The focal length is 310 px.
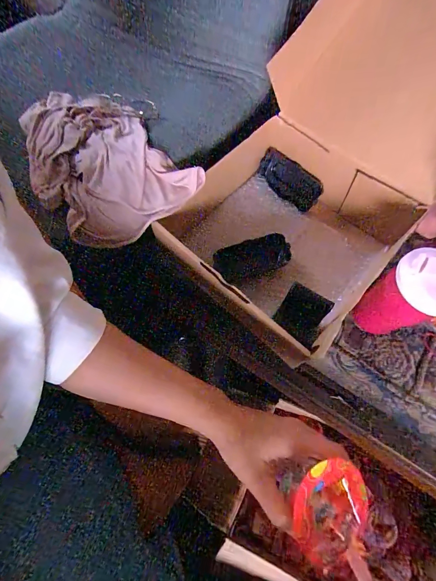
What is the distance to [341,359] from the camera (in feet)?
1.398

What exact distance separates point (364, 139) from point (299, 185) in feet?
0.414

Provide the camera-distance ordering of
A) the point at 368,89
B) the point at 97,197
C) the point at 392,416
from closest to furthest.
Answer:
the point at 368,89 → the point at 97,197 → the point at 392,416

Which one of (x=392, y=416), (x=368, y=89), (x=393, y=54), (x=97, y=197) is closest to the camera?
(x=393, y=54)

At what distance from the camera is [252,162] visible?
1.828 feet

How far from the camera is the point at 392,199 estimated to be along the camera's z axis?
0.422m

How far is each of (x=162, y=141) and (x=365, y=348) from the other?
0.452m

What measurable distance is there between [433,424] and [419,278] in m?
0.217

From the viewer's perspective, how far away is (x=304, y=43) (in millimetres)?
307

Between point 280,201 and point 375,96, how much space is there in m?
0.208

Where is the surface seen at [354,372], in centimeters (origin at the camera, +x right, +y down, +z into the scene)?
(19.0, 11.4, 42.6)

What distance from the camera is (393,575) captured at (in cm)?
50.5

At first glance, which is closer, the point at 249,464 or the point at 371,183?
the point at 249,464

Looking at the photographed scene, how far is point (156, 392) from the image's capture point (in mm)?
285

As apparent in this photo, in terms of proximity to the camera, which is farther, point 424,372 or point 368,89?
point 424,372

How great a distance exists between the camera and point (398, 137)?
1.222ft

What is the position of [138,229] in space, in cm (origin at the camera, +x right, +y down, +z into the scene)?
(-10.2, -7.8, 39.3)

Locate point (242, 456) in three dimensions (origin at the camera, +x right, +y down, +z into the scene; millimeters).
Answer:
(21, 142, 263)

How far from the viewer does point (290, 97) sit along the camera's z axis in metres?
0.408

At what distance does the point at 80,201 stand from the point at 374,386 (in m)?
0.456

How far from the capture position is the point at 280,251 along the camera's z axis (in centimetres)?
45.0

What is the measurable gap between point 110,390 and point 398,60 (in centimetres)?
38.2

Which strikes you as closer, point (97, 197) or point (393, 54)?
point (393, 54)
